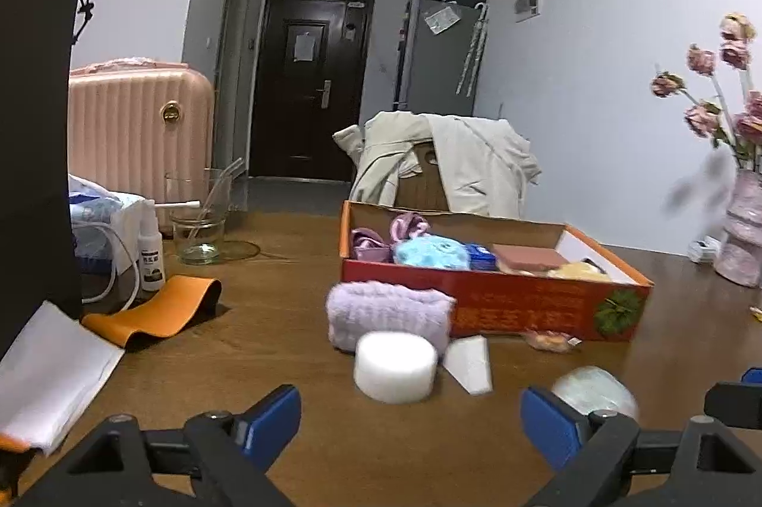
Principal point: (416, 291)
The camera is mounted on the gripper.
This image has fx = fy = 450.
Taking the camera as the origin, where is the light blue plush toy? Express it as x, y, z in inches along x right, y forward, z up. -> (0.9, 20.2, 1.4)
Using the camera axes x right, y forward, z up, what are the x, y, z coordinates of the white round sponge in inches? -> (-0.5, 12.4, -2.4)
